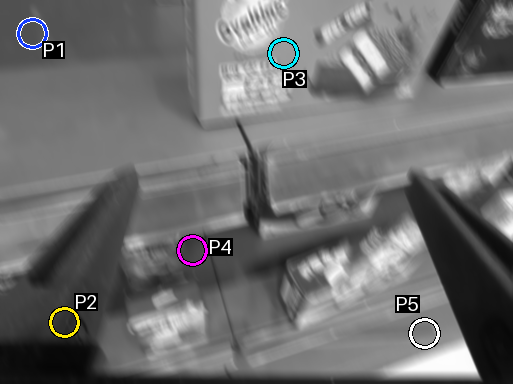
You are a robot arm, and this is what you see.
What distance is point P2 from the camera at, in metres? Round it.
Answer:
0.07 m.
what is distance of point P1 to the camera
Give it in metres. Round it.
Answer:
0.31 m.
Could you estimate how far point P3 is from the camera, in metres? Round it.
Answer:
0.22 m.
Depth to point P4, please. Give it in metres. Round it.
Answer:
0.63 m.
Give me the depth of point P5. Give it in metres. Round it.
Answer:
0.73 m.
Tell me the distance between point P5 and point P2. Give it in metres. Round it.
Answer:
0.82 m.
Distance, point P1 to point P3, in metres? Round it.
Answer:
0.25 m.
